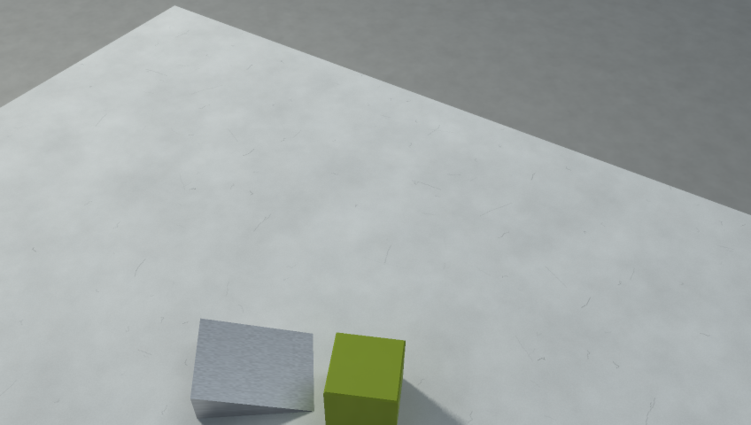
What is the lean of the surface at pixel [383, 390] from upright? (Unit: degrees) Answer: 90 deg
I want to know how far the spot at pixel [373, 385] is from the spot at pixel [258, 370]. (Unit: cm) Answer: 8.5 cm
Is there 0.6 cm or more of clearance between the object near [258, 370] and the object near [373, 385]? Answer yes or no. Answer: yes
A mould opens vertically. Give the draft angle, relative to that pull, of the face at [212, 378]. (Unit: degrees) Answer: 72 deg
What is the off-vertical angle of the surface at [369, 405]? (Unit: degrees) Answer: 0 deg
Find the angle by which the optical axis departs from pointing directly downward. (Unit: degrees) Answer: 45 deg
